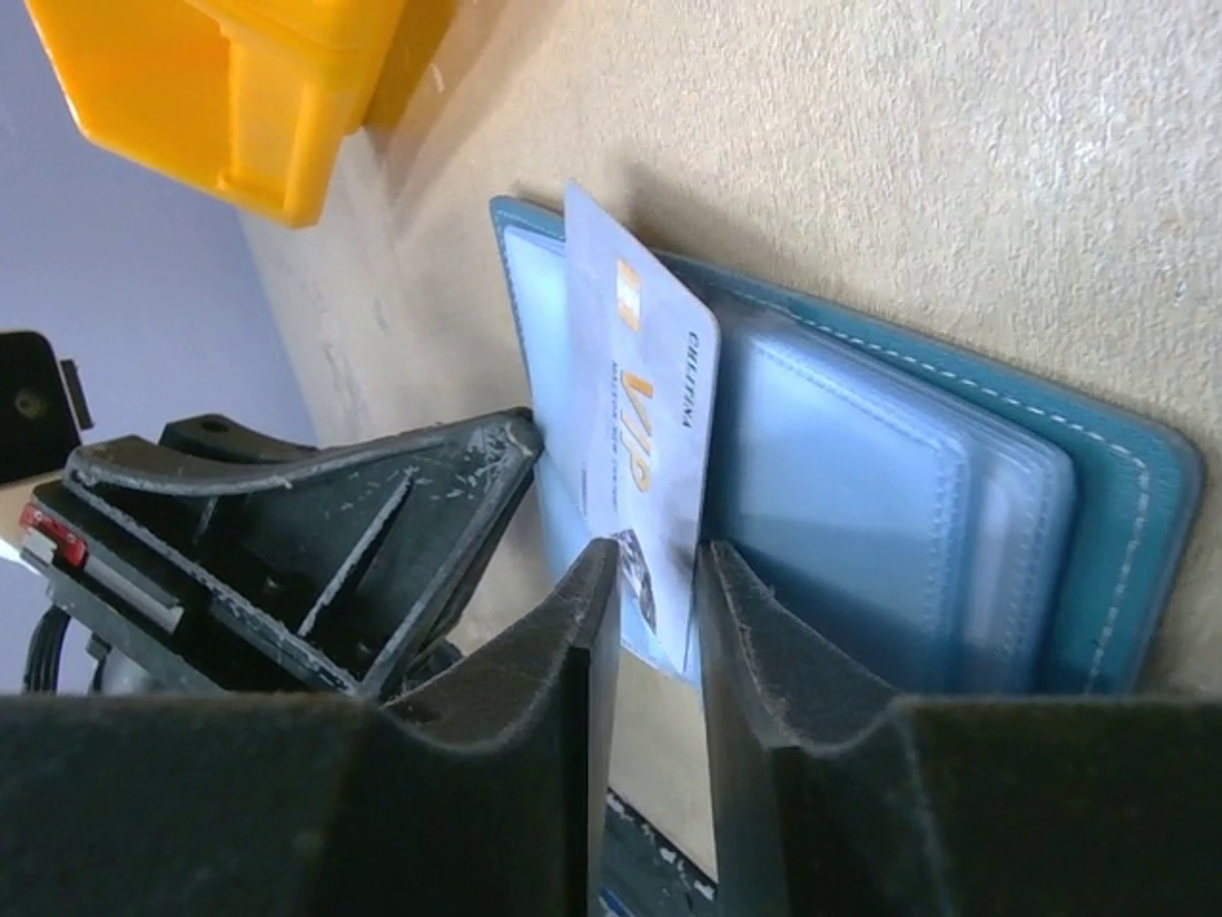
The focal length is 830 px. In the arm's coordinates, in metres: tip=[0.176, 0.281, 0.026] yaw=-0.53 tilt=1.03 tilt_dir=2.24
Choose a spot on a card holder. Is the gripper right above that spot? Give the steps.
Card holder: pixel (1133, 459)
Spot straight below the gripper: (677, 549)
Offset right in the image ≈ 0.065 m
Offset up in the image ≈ 0.051 m
Image right, in the arm's axes = (cos(yaw), sin(yaw)) = (cos(-0.53), sin(-0.53)) = (0.863, -0.506)
Image up, in the arm's axes = (-sin(yaw), cos(yaw)) = (0.506, 0.863)
Move = offset right × image right + offset up × image up = 0.065 × (0.863, -0.506) + 0.051 × (0.506, 0.863) = (0.082, 0.011) m
New position = tip + move = (0.176, 0.281) + (0.082, 0.011) = (0.258, 0.292) m
Length of the move = √(0.082² + 0.011²) = 0.083 m
Lined up (within 0.02 m)? 0.083 ≥ 0.02, so no
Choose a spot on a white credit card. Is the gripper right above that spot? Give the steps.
White credit card: pixel (644, 335)
Spot straight below the gripper: (677, 549)
Offset right in the image ≈ -0.010 m
Offset up in the image ≈ 0.039 m
Image right, in the arm's axes = (cos(yaw), sin(yaw)) = (cos(-0.53), sin(-0.53)) = (0.863, -0.506)
Image up, in the arm's axes = (-sin(yaw), cos(yaw)) = (0.506, 0.863)
Move = offset right × image right + offset up × image up = -0.010 × (0.863, -0.506) + 0.039 × (0.506, 0.863) = (0.011, 0.039) m
New position = tip + move = (0.176, 0.281) + (0.011, 0.039) = (0.187, 0.320) m
Length of the move = √(0.011² + 0.039²) = 0.041 m
Lined up (within 0.02 m)? 0.041 ≥ 0.02, so no
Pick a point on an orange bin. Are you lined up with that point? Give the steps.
Orange bin: pixel (245, 96)
Spot straight below the gripper: (677, 549)
Offset right in the image ≈ -0.145 m
Offset up in the image ≈ 0.061 m
Image right, in the arm's axes = (cos(yaw), sin(yaw)) = (cos(-0.53), sin(-0.53)) = (0.863, -0.506)
Image up, in the arm's axes = (-sin(yaw), cos(yaw)) = (0.506, 0.863)
Move = offset right × image right + offset up × image up = -0.145 × (0.863, -0.506) + 0.061 × (0.506, 0.863) = (-0.094, 0.126) m
New position = tip + move = (0.176, 0.281) + (-0.094, 0.126) = (0.082, 0.407) m
Length of the move = √((-0.094)² + 0.126²) = 0.157 m
Lined up (within 0.02 m)? 0.157 ≥ 0.02, so no
